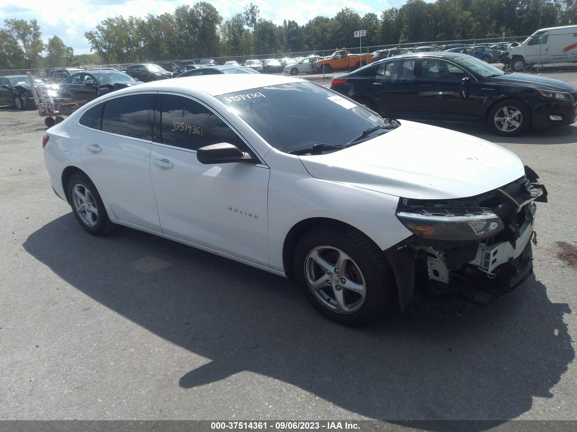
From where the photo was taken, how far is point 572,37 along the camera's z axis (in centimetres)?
2188

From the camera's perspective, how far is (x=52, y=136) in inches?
203

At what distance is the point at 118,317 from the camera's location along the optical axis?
3.51m

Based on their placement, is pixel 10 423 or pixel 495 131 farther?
pixel 495 131

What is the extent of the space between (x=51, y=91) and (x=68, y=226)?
1294 centimetres

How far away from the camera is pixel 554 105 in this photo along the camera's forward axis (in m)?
8.27

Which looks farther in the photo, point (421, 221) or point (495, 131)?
point (495, 131)

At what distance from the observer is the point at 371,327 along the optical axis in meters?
3.18

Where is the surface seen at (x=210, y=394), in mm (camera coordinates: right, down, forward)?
(-470, 1083, 2645)

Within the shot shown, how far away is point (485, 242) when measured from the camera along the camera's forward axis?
2.80 meters

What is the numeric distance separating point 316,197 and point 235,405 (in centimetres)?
141

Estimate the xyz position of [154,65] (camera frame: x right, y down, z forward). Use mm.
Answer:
(-9272, -10440, 30188)

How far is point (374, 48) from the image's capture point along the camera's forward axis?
1255 inches

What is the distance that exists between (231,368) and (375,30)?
78447mm

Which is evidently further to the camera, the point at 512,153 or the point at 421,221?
the point at 512,153

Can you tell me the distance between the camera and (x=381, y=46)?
30953mm

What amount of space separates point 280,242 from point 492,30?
7217cm

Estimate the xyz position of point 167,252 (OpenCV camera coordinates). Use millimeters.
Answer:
(-1288, 388, 4664)

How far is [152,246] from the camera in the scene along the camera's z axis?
4.84 m

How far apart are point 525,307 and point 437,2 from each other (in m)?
74.1

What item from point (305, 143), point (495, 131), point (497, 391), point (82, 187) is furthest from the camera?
point (495, 131)

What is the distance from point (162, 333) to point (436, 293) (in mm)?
1997

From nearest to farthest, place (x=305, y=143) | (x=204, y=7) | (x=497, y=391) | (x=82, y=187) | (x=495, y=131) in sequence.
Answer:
1. (x=497, y=391)
2. (x=305, y=143)
3. (x=82, y=187)
4. (x=495, y=131)
5. (x=204, y=7)
